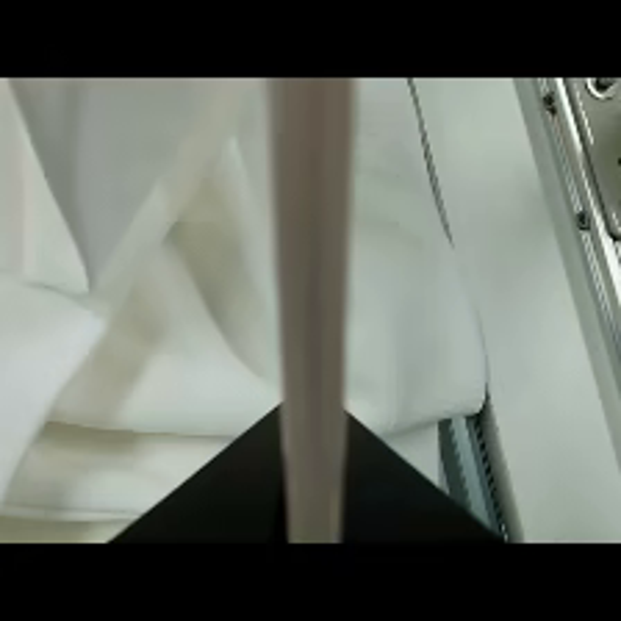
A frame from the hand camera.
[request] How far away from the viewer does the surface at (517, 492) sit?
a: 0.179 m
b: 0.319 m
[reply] b
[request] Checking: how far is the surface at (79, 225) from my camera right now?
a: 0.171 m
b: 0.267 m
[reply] b
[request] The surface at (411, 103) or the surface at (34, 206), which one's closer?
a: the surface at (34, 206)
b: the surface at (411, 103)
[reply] a
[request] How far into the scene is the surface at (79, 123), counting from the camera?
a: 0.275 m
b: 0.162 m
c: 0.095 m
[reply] a
